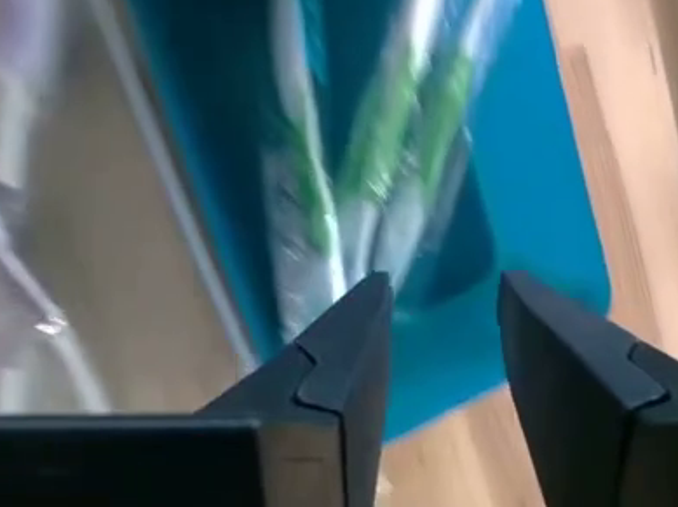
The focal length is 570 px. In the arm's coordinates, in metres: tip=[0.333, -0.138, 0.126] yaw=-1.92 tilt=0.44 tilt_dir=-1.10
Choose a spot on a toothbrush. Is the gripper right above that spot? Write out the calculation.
Toothbrush: pixel (372, 159)
Where the gripper would land: (340, 231)
Error right in the picture ≈ 0.008 m
Error up in the picture ≈ 0.026 m
Picture right, in the arm's axes = (cos(yaw), sin(yaw)) = (cos(-1.92), sin(-1.92)) = (-0.342, -0.940)
Picture up, in the arm's axes = (-sin(yaw), cos(yaw)) = (0.940, -0.342)
Move = error right * picture right + error up * picture up = 0.008 * (-0.342, -0.940) + 0.026 * (0.940, -0.342) = (0.022, -0.016) m
New position = tip + move = (0.333, -0.138) + (0.022, -0.016) = (0.355, -0.154) m
Length of the move = sqrt(0.022^2 + (-0.016)^2) = 0.027 m
Lined up (within 0.02 m)? 0.027 >= 0.02, so no
